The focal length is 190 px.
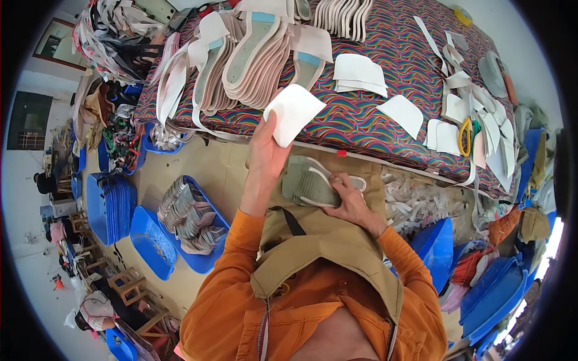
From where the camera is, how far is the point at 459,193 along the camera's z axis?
0.93 m

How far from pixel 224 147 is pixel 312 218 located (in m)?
0.88

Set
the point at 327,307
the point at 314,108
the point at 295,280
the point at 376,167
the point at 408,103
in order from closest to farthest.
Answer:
1. the point at 327,307
2. the point at 295,280
3. the point at 314,108
4. the point at 408,103
5. the point at 376,167

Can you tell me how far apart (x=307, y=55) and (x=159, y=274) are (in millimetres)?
1869

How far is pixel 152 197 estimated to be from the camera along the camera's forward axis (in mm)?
1362

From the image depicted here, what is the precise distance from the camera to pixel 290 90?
29.9cm

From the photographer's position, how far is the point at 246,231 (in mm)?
363

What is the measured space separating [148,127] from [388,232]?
64.54 inches

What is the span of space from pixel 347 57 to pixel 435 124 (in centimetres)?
27.2

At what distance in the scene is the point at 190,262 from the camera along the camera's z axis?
1.09 meters

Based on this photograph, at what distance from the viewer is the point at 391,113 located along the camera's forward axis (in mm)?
362

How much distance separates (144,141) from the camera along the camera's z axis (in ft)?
3.81

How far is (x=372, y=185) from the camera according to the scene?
496mm

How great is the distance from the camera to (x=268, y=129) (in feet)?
0.99

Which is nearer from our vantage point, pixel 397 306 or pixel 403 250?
pixel 397 306

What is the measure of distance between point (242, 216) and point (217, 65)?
321mm

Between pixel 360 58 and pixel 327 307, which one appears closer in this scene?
pixel 327 307

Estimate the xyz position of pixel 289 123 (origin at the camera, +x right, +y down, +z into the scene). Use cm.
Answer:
(0.4, -9.6, 31.8)

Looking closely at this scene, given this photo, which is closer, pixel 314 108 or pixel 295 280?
pixel 295 280

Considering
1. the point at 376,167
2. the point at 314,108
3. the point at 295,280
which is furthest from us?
the point at 376,167

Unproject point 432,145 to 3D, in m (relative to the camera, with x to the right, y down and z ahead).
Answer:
(0.351, -0.079, 0.341)

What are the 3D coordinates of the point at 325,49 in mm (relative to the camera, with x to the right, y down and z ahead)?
(87, -290, 339)

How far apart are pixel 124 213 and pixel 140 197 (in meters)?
0.25
